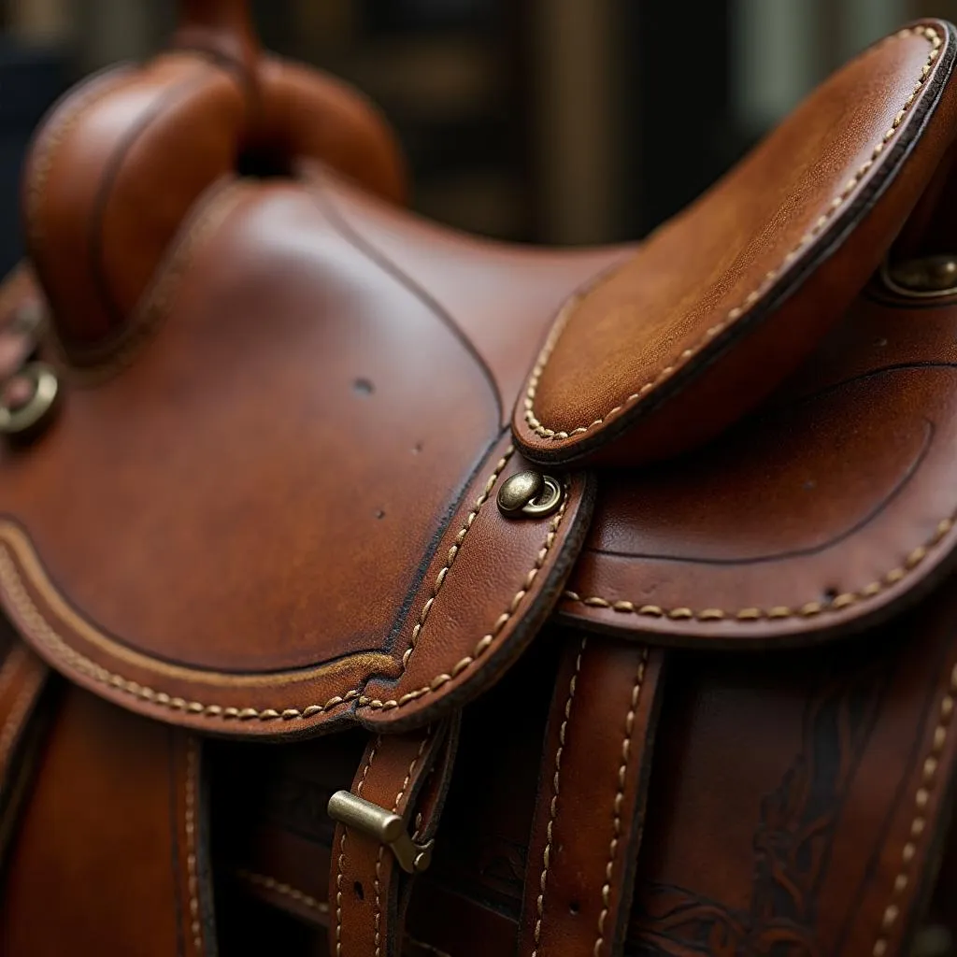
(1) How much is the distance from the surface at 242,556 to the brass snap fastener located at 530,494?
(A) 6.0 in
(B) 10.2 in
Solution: (A)
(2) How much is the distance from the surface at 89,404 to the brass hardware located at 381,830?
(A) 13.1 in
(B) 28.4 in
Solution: (A)
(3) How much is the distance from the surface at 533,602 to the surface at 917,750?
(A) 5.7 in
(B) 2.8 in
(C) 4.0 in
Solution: (A)
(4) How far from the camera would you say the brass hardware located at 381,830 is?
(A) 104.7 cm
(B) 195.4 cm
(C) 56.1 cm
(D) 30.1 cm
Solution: (C)
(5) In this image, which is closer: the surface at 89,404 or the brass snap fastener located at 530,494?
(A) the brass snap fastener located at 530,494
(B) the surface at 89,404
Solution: (A)
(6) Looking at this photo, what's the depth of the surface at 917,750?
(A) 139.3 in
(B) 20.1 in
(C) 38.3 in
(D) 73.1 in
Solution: (B)
